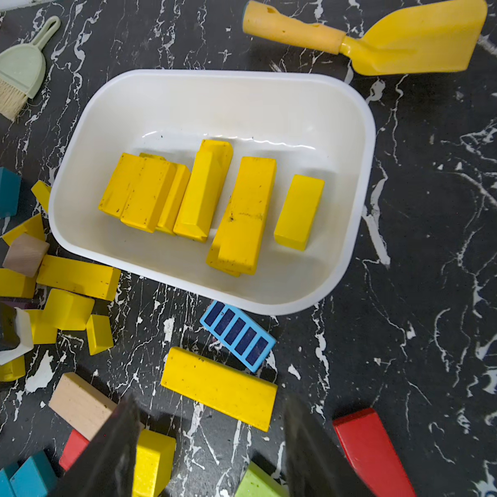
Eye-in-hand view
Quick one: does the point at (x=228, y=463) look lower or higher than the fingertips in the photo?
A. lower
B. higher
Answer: A
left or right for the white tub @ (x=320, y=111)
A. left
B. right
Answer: B
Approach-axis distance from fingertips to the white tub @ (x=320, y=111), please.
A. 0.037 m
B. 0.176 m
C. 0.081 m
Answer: B
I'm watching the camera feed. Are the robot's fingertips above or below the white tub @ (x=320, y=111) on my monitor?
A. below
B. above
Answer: A
